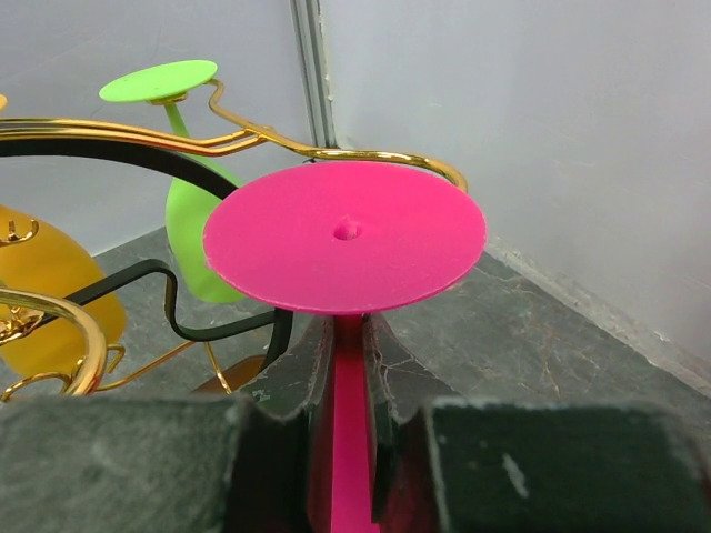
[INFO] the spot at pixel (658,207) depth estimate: 32.3 centimetres
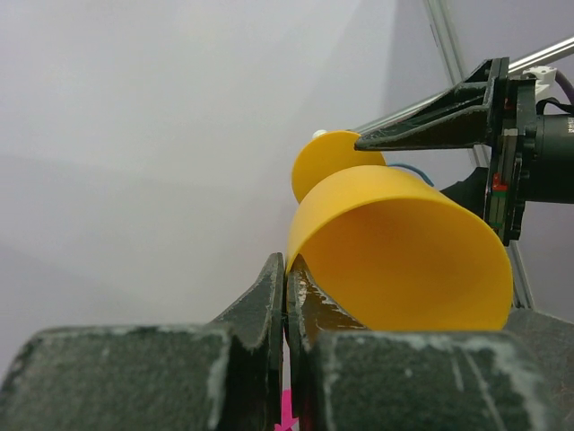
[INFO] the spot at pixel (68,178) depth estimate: 58.8 centimetres
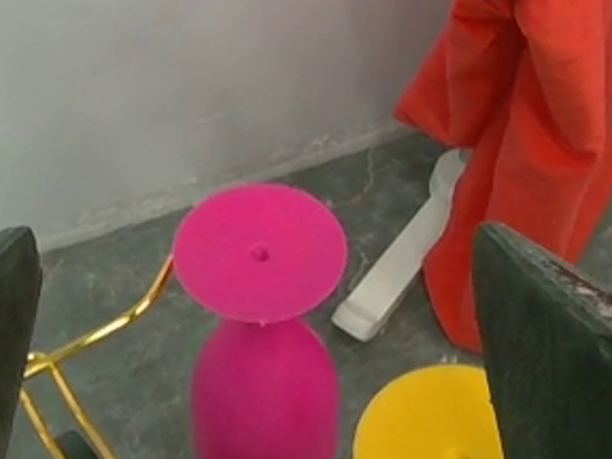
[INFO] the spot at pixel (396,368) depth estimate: 62.2 centimetres
